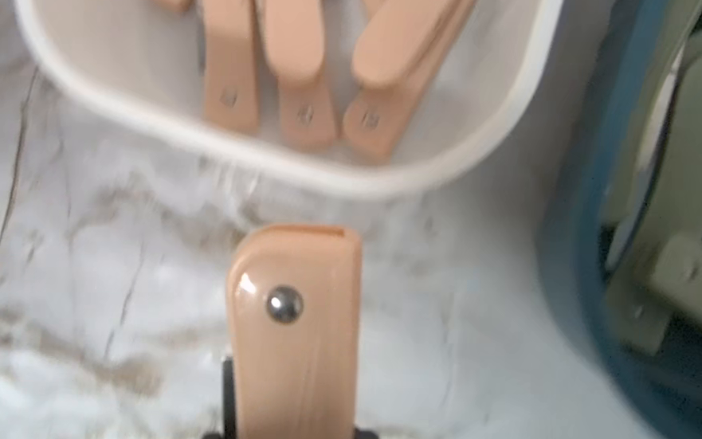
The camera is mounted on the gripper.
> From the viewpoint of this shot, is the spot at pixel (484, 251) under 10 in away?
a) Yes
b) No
a
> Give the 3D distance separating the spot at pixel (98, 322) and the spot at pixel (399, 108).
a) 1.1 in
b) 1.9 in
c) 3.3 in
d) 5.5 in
d
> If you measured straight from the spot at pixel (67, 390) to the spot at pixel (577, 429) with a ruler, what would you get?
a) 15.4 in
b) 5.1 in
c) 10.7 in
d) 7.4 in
d
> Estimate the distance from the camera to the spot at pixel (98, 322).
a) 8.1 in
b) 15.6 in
a
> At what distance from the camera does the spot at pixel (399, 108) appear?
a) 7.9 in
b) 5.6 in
a
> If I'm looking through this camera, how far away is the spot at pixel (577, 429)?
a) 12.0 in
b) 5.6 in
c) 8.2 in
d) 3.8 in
c
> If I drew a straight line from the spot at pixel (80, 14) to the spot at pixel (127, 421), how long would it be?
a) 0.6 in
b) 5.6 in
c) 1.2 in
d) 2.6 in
b
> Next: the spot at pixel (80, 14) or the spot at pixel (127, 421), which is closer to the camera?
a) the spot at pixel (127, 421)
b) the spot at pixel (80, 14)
b
